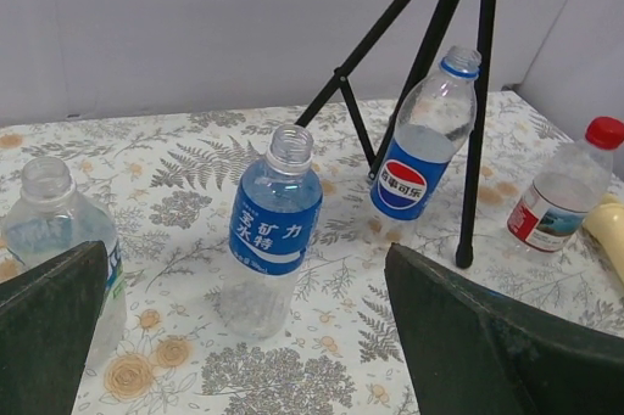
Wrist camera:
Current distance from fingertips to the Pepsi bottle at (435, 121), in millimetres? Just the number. 310
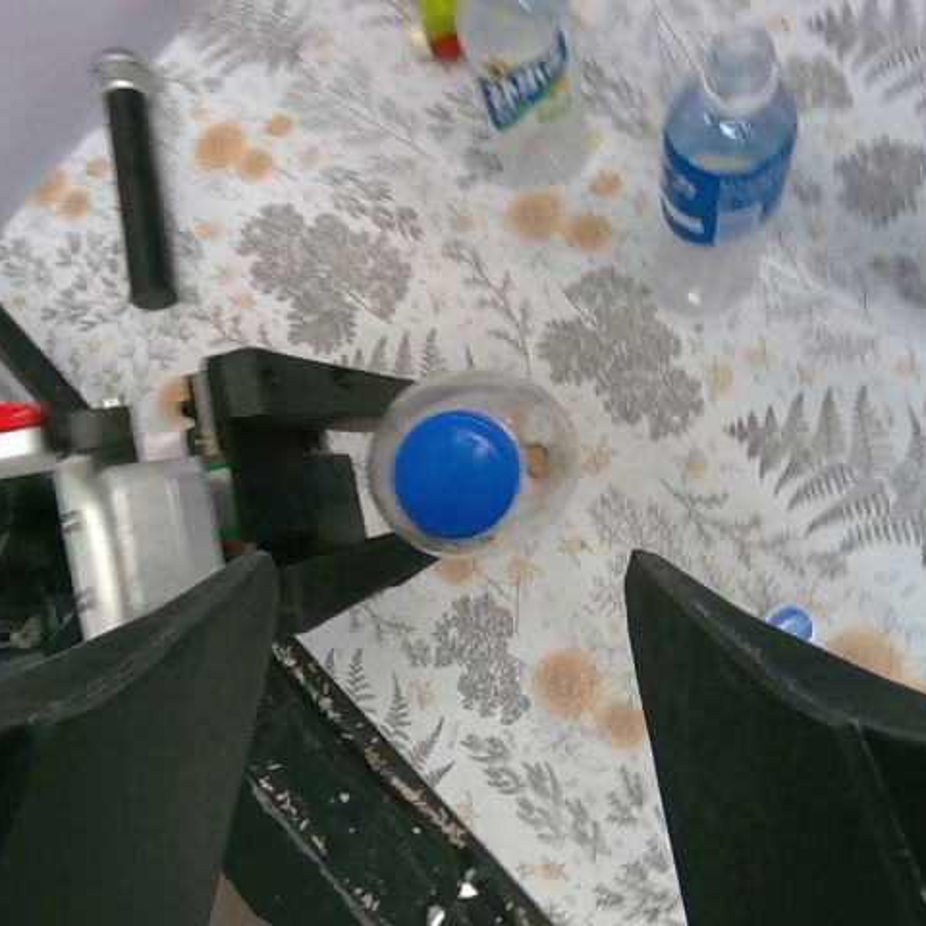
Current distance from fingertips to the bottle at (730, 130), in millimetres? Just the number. 290
